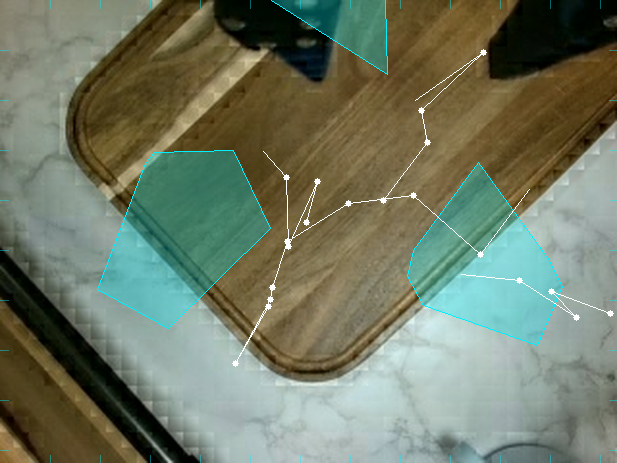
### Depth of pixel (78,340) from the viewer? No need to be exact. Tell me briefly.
Roughly 38 cm.

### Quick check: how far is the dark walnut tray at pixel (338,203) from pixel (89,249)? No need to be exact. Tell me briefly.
Around 20 cm.

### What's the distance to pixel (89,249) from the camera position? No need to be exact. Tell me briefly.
It's about 47 cm away.

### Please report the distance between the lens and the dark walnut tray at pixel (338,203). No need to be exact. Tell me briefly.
The depth is 45 cm.

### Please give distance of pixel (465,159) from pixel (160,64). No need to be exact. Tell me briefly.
Somewhere around 25 cm.

